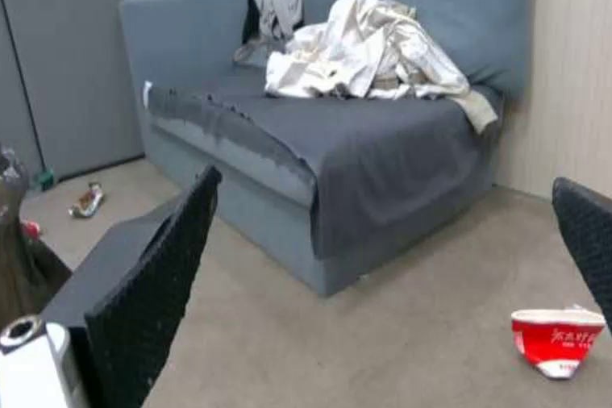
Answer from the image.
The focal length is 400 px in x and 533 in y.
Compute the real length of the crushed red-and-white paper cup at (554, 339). 4.9 in
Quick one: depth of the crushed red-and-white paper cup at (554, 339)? 26.2 in
